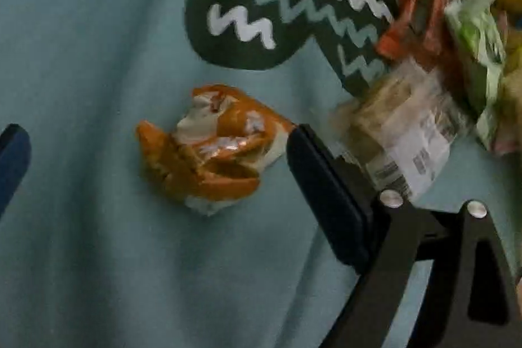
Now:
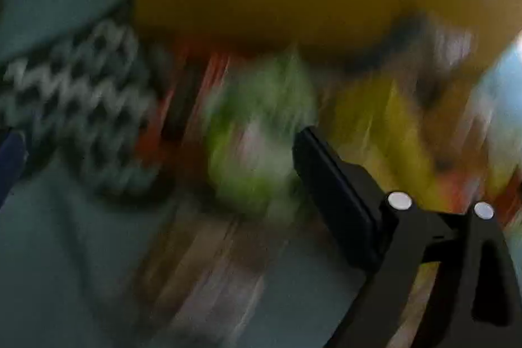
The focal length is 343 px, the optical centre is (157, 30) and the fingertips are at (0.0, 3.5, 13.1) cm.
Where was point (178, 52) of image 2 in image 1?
out of view
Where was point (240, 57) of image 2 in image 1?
out of view
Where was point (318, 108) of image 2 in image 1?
[503, 46]
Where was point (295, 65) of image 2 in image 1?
[490, 6]
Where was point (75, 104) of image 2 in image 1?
out of view
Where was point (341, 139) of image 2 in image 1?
out of view
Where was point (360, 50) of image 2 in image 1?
out of view
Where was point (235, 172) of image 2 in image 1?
[479, 75]
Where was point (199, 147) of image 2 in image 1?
[452, 50]
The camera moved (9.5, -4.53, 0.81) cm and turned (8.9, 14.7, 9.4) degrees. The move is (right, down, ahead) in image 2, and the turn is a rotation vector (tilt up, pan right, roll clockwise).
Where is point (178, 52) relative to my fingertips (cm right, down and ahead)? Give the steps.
In image 1: out of view, so can't triangulate
Depth ≈ 22.1 cm
Right of the camera = (x - centre x) * depth / focal length = (178 - 157) * 22.1 / 343 = 1.4 cm
Down from the camera = (y - centre y) * depth / focal length = (52 - 30) * 22.1 / 343 = 1.4 cm
From the fingertips = (right, down, depth) - fingertips = (1.4, 1.4, 22.1) - (0.0, 3.5, 13.1) = (1.4, -2.1, 9.0) cm
Between the fingers? no
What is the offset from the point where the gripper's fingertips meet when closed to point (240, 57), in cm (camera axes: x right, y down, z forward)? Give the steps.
In image 1: out of view, so can't triangulate
Depth ≈ 21.2 cm
Right of the camera = (x - centre x) * depth / focal length = (240 - 157) * 21.2 / 343 = 5.1 cm
Down from the camera = (y - centre y) * depth / focal length = (57 - 30) * 21.2 / 343 = 1.7 cm
From the fingertips = (right, down, depth) - fingertips = (5.1, 1.7, 21.2) - (0.0, 3.5, 13.1) = (5.1, -1.8, 8.1) cm
Between the fingers? no
